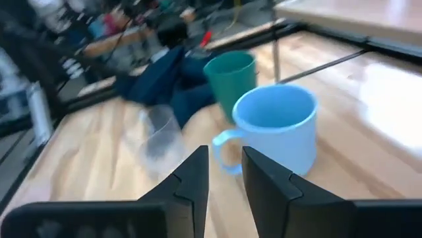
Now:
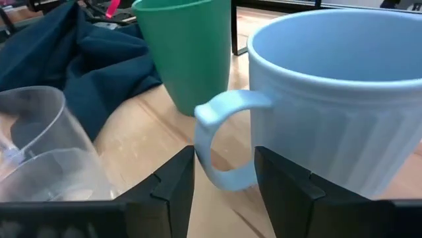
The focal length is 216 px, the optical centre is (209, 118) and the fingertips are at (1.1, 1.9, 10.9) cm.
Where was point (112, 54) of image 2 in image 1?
[198, 78]
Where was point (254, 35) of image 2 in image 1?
[239, 102]
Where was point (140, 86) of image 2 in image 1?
[208, 101]
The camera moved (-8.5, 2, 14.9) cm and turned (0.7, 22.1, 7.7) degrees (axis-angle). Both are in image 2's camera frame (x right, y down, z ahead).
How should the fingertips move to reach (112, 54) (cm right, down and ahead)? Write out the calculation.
Match in image 1: (198, 78)
Lens distortion: small
With the camera's turn undone = (198, 78) rotated by (-0.7, -22.1, -7.7) degrees = (103, 85)
Disparity in y = 85 - 54 = 31 px
Pixels from centre = 85 - 118 = -33 px
Depth = (focal length * move down - pixels from centre * move ahead) / disparity = (216 * 2 - (-33) * 14.9) / 31 = (432 - (-491.7)) / 31 = 923.7 / 31 = 29.8 cm
Right of the camera = (x - centre x) * depth / focal length = (112 - 209) * 29.8 / 216 = -13.4 cm
Down from the camera = (y - centre y) * depth / focal length = (54 - 118) * 29.8 / 216 = -8.8 cm
Offset = (right, down, depth) - fingertips = (-13.4, -8.8, 29.8) - (1.1, 1.9, 10.9) = (-14.5, -10.7, 18.9) cm
Would closing now pinch that exact spot? no
